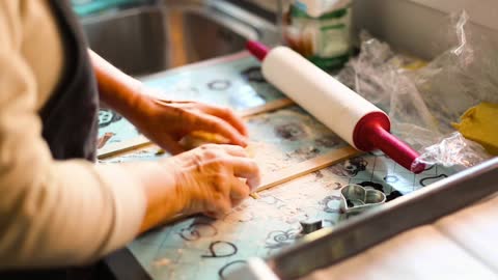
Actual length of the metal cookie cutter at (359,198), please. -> Approx. 0.2 feet.
